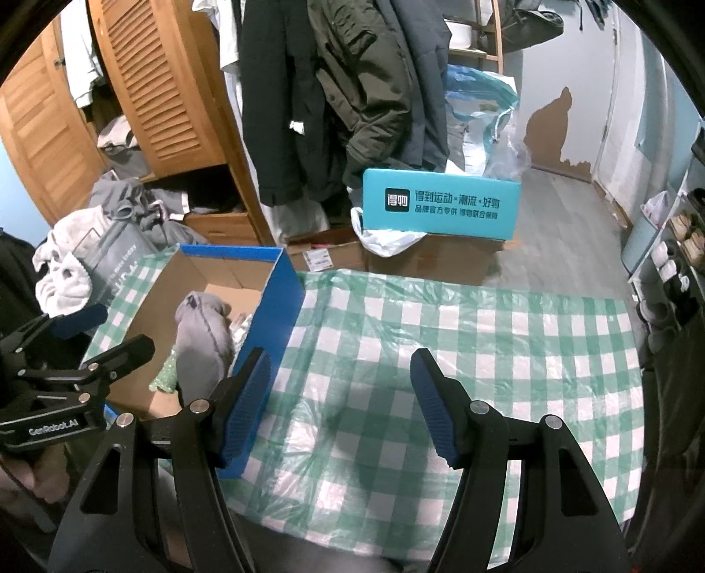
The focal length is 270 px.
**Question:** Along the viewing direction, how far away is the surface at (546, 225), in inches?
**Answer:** 37.5

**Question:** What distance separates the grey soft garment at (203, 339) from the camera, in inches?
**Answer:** 13.6

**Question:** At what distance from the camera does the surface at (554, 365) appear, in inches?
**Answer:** 11.9

